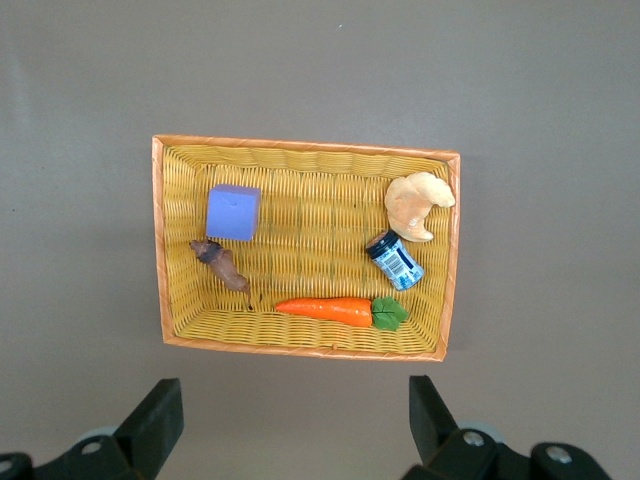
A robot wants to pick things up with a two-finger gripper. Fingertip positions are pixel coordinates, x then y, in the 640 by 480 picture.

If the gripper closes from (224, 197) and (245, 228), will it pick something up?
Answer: No

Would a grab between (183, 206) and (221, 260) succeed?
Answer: No

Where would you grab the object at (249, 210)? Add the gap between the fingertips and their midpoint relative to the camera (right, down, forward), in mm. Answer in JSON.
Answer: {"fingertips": [[216, 184], [252, 240]], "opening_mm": 90, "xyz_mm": [-119, -39, 527]}

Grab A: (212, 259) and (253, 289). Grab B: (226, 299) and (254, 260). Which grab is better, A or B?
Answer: B

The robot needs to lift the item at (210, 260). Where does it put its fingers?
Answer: [[211, 277], [240, 259]]

